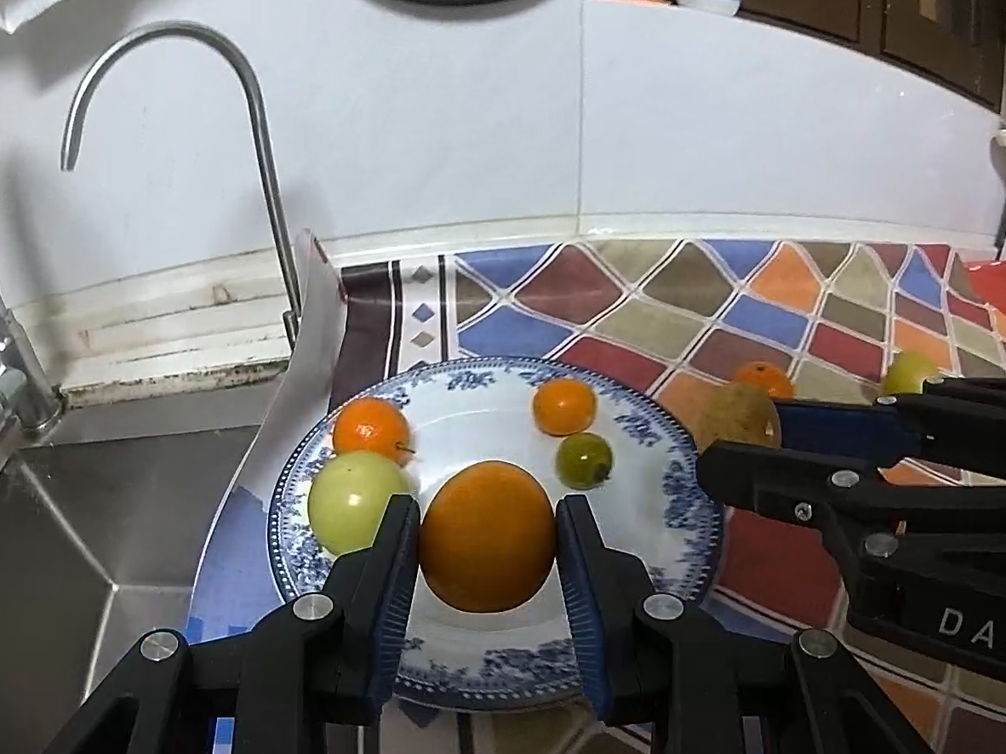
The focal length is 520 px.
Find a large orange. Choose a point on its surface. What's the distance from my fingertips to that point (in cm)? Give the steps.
Where the fingertips would meet: pixel (485, 512), depth ≈ 13.1 cm
Large orange: pixel (485, 541), depth ≈ 10.6 cm
Forward = object depth - fingertip depth = 10.6 - 13.1 = -2.5 cm
Right of the fingertips ≈ 0.0 cm
Down from the fingertips ≈ 0.0 cm
Straight-line distance = √(forward² + right² + down²) = √((-2.5)² + 0.0² + 0.0²) = 2.5 cm
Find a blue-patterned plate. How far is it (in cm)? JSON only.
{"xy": [466, 410], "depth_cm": 30.9}
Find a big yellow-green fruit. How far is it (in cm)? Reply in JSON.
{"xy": [911, 368], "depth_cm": 26.6}
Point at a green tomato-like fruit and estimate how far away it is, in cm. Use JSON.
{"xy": [353, 488], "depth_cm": 20.9}
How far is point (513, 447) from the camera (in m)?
0.285
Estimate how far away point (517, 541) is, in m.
0.108
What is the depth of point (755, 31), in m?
0.338
